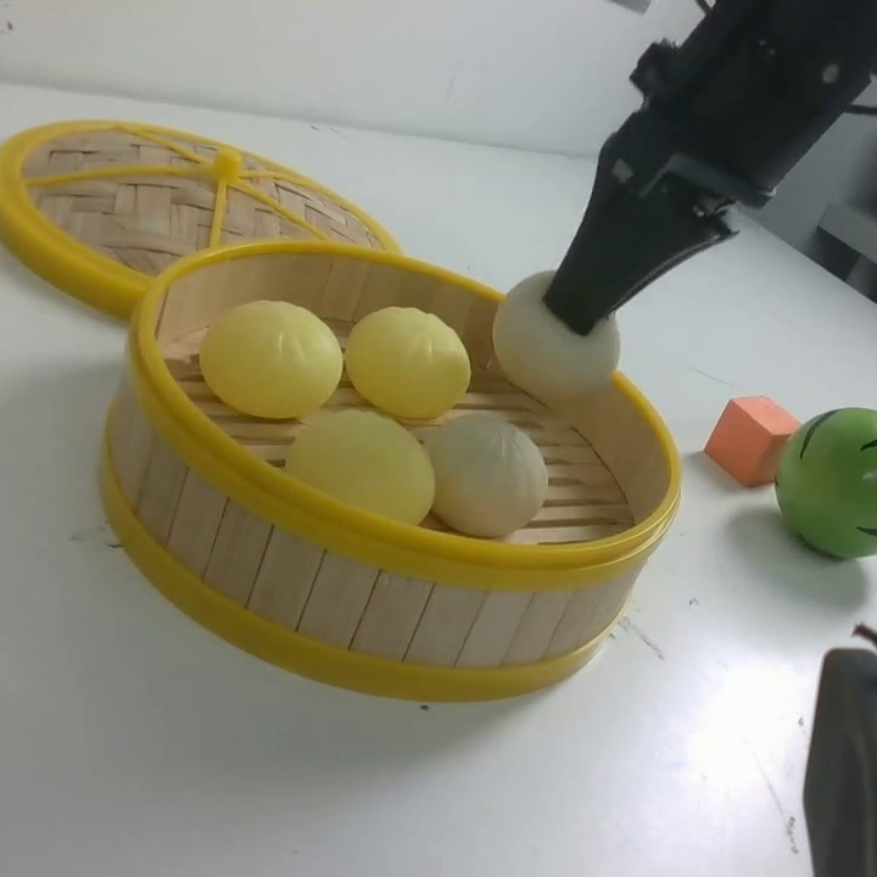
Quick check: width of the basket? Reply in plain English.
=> roughly 19.9 centimeters
